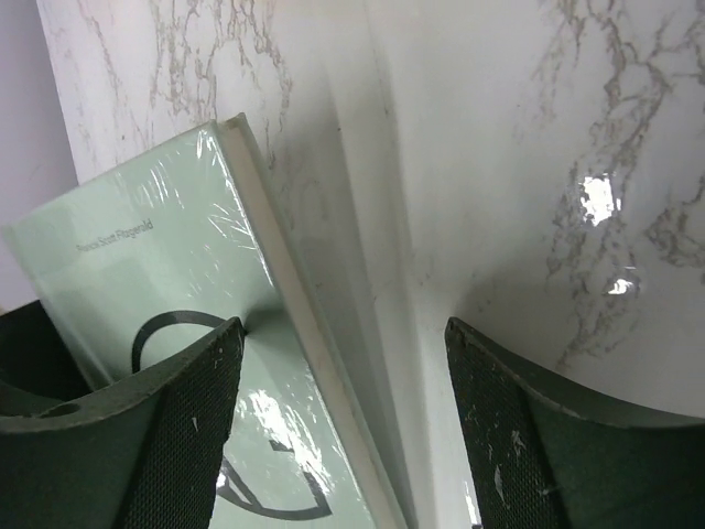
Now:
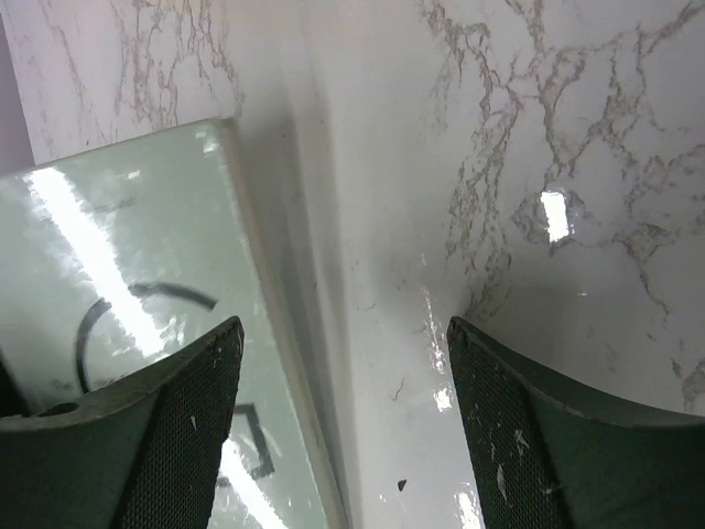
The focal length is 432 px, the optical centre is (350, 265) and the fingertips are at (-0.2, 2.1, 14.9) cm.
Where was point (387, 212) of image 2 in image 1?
[467, 220]
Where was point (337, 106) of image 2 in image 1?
[404, 94]
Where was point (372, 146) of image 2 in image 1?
[451, 141]
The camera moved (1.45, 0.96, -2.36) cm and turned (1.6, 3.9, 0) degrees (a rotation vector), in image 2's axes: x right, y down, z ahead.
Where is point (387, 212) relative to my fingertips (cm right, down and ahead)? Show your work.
In image 1: (467, 220)
Lens distortion: small
Corrected for the turn = (467, 220) rotated by (-1.6, -3.9, 0) degrees = (436, 233)
Parallax in x = 436 - 387 = 49 px
Pixels from centre = 436 - 350 = 86 px
Depth = (focal length * move right - pixels from centre * move ahead) / parallax = (432 * 1.45 - 86 * (-2.36)) / 49 = (626.4 - (-202.96)) / 49 = 829.36 / 49 = 16.9 cm
Right of the camera = (x - centre x) * depth / focal length = (387 - 350) * 16.9 / 432 = 1.4 cm
Down from the camera = (y - centre y) * depth / focal length = (212 - 265) * 16.9 / 432 = -2.1 cm
From the fingertips = (right, down, depth) - fingertips = (1.4, -2.1, 16.9) - (-0.2, 2.1, 14.9) = (1.6, -4.2, 2.0) cm
Between the fingers? no
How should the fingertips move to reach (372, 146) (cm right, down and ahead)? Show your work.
In image 1: (451, 141)
Lens distortion: small
Corrected for the turn = (451, 141) rotated by (-1.6, -3.9, 0) degrees = (420, 156)
Parallax in x = 420 - 372 = 48 px
Pixels from centre = 420 - 350 = 70 px
Depth = (focal length * move right - pixels from centre * move ahead) / parallax = (432 * 1.45 - 70 * (-2.36)) / 48 = (626.4 - (-165.2)) / 48 = 791.6 / 48 = 16.5 cm
Right of the camera = (x - centre x) * depth / focal length = (372 - 350) * 16.5 / 432 = 0.8 cm
Down from the camera = (y - centre y) * depth / focal length = (146 - 265) * 16.5 / 432 = -4.5 cm
From the fingertips = (right, down, depth) - fingertips = (0.8, -4.5, 16.5) - (-0.2, 2.1, 14.9) = (1.0, -6.6, 1.6) cm
Between the fingers? no
